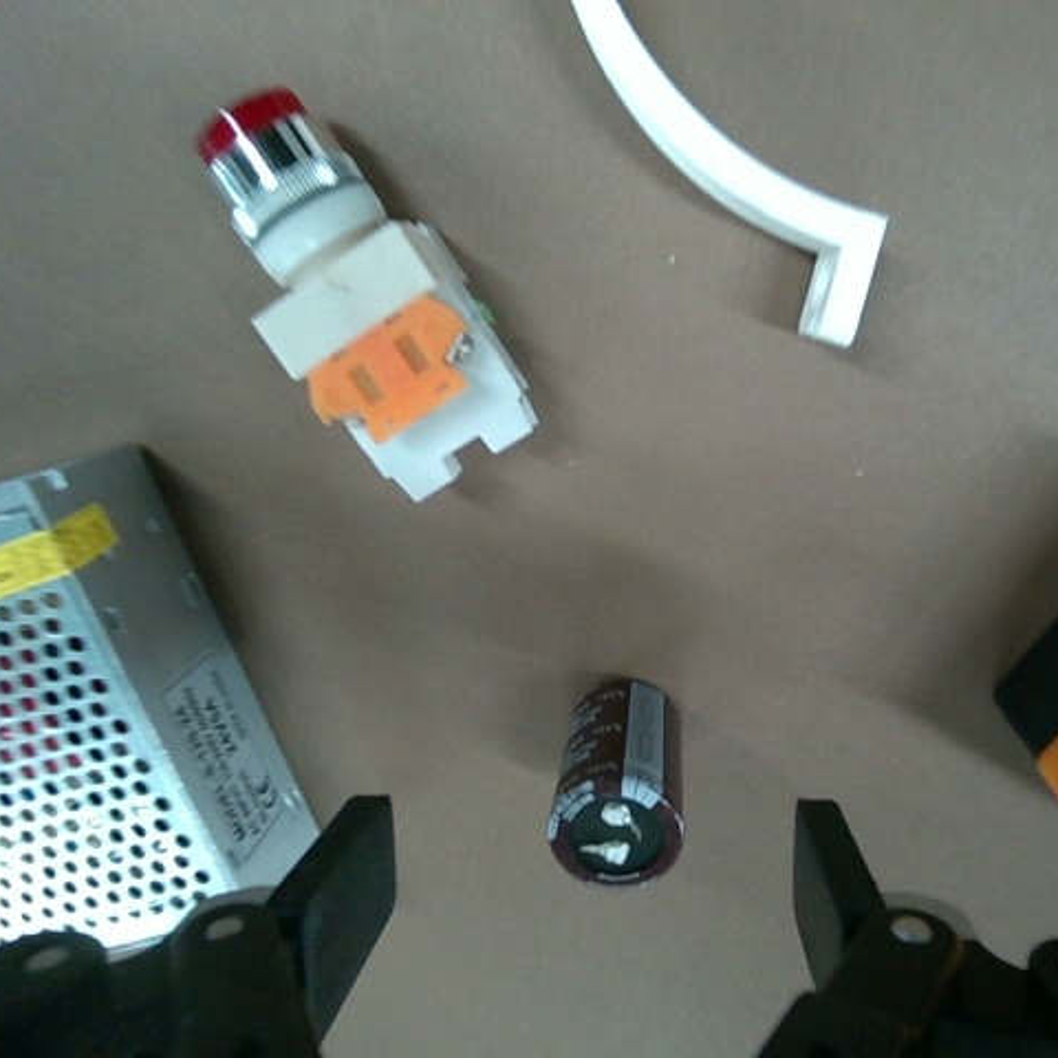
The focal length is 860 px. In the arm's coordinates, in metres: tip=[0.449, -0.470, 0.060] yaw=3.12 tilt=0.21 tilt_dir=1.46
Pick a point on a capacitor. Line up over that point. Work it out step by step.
Capacitor: at (618, 781)
Spot straight below the gripper: (599, 807)
Offset right in the picture ≈ 0.004 m
Offset up in the picture ≈ 0.005 m
Picture right, in the arm's axes = (cos(yaw), sin(yaw)) = (cos(3.12), sin(3.12)) = (-1.000, 0.022)
Picture up, in the arm's axes = (-sin(yaw), cos(yaw)) = (-0.022, -1.000)
Move = offset right × picture right + offset up × picture up = 0.004 × (-1.000, 0.022) + 0.005 × (-0.022, -1.000) = (-0.004, -0.005) m
New position = tip + move = (0.449, -0.470) + (-0.004, -0.005) = (0.445, -0.475) m
Length of the move = √((-0.004)² + (-0.005)²) = 0.006 m
Lined up already (within 0.02 m)? 0.006 < 0.02, so yes
